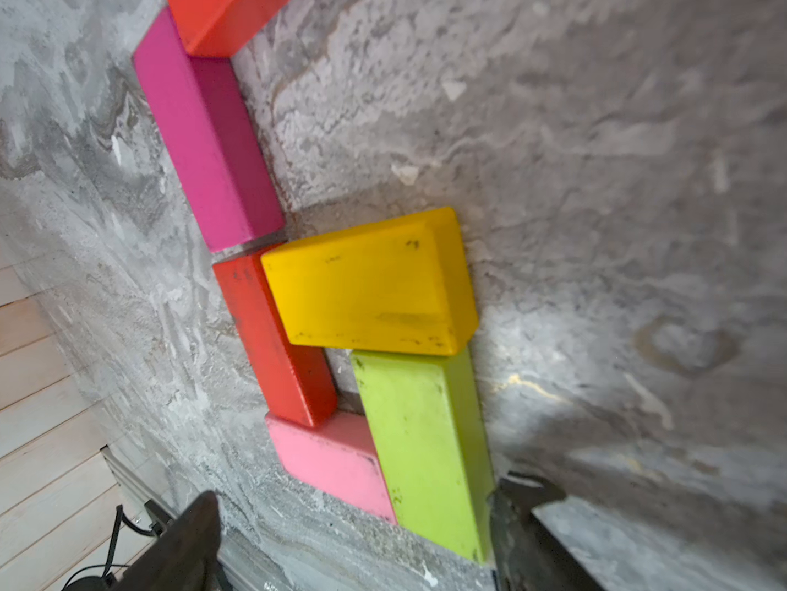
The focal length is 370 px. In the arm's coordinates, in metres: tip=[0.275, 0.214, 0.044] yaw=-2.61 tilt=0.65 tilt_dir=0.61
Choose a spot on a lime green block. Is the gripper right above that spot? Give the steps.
Lime green block: at (421, 445)
Where the gripper would land: (403, 457)
Offset right in the picture ≈ 0.005 m
Offset up in the picture ≈ 0.009 m
Picture right, in the arm's axes = (cos(yaw), sin(yaw)) = (cos(-2.61), sin(-2.61)) = (-0.862, -0.507)
Picture up, in the arm's axes = (-sin(yaw), cos(yaw)) = (0.507, -0.862)
Move = offset right × picture right + offset up × picture up = 0.005 × (-0.862, -0.507) + 0.009 × (0.507, -0.862) = (0.000, -0.010) m
New position = tip + move = (0.275, 0.214) + (0.000, -0.010) = (0.275, 0.204) m
Length of the move = √(0.000² + (-0.010)²) = 0.010 m
Lined up (within 0.02 m)? 0.010 < 0.02, so yes
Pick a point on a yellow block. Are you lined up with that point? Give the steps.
Yellow block: at (372, 286)
Where the gripper would land: (403, 457)
Offset right in the picture ≈ -0.011 m
Offset up in the picture ≈ 0.050 m
Picture right, in the arm's axes = (cos(yaw), sin(yaw)) = (cos(-2.61), sin(-2.61)) = (-0.862, -0.507)
Picture up, in the arm's axes = (-sin(yaw), cos(yaw)) = (0.507, -0.862)
Move = offset right × picture right + offset up × picture up = -0.011 × (-0.862, -0.507) + 0.050 × (0.507, -0.862) = (0.035, -0.038) m
New position = tip + move = (0.275, 0.214) + (0.035, -0.038) = (0.310, 0.176) m
Length of the move = √(0.035² + (-0.038)²) = 0.052 m
Lined up (within 0.02 m)? 0.052 ≥ 0.02, so no
